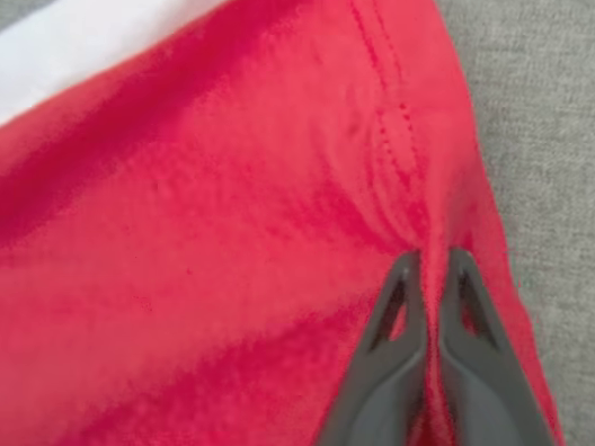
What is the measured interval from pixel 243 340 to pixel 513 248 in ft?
0.20

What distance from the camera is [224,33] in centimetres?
14.2

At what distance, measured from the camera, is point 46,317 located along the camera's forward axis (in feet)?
0.47

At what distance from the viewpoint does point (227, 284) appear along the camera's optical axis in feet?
0.42

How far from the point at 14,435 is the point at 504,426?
11.0cm

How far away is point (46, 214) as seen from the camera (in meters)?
0.15

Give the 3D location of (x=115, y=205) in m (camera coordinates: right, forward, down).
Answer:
(-0.043, 0.148, -0.004)

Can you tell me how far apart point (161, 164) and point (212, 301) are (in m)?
0.04

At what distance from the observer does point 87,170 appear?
0.501 ft

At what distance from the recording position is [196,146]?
5.71 inches

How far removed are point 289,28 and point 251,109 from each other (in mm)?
23

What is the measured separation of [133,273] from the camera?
139mm

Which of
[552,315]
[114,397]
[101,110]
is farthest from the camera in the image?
[101,110]

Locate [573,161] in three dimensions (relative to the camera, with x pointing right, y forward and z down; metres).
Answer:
(0.060, 0.113, -0.013)

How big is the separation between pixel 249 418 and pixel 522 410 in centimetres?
6.7

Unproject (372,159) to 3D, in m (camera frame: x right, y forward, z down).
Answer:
(0.016, 0.118, -0.013)

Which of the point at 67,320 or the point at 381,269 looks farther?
the point at 67,320

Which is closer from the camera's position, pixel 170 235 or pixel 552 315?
pixel 552 315

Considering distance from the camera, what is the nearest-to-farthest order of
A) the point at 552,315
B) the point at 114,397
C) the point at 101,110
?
the point at 552,315 → the point at 114,397 → the point at 101,110

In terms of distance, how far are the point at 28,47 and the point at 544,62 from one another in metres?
0.13

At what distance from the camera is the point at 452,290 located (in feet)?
0.29

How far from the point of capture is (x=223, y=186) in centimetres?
13.9
